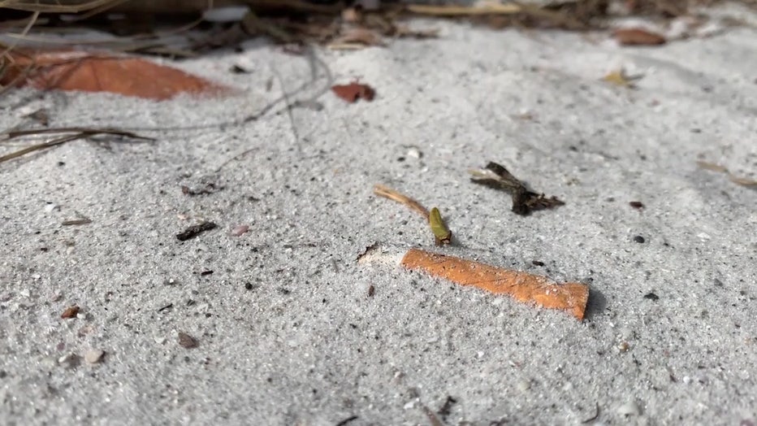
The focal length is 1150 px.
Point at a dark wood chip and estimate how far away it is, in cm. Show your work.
Location: (514, 189)
Edge pixels: (472, 171), (562, 205)
Size in the image = √((562 - 472)² + (205 - 171)²) = 96 px
True size ≈ 1.7 cm
Distance from the camera = focal length × true size / size in the image = 1150 × 1.7 / 96 = 20.4 cm
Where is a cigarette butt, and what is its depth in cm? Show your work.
Location: (501, 281)
Edge pixels: (404, 257), (586, 302)
Size in the image = √((586 - 404)² + (302 - 257)²) = 187 px
True size ≈ 2.8 cm
Distance from the camera = focal length × true size / size in the image = 1150 × 2.8 / 187 = 17.2 cm
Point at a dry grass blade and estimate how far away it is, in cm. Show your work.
Location: (400, 199)
Edge pixels: (374, 185), (428, 213)
Size in the image = √((428 - 374)² + (213 - 185)²) = 61 px
True size ≈ 1.0 cm
Distance from the camera = focal length × true size / size in the image = 1150 × 1.0 / 61 = 18.9 cm
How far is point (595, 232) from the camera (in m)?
0.189
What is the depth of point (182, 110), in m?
0.216
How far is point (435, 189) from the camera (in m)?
0.199
